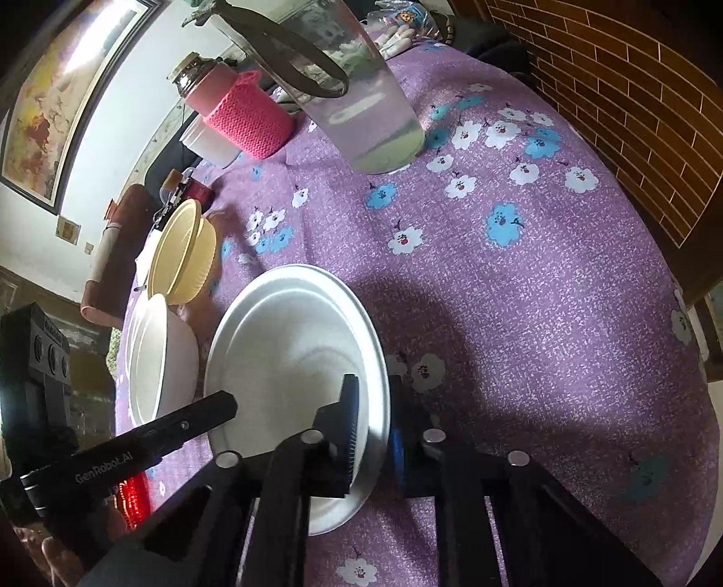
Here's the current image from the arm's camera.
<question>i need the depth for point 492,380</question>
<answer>approx. 0.115 m</answer>
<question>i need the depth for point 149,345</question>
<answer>approx. 0.264 m</answer>
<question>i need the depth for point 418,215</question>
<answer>approx. 0.165 m</answer>
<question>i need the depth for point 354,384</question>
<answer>approx. 0.108 m</answer>
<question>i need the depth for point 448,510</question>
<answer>approx. 0.051 m</answer>
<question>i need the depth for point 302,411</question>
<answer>approx. 0.157 m</answer>
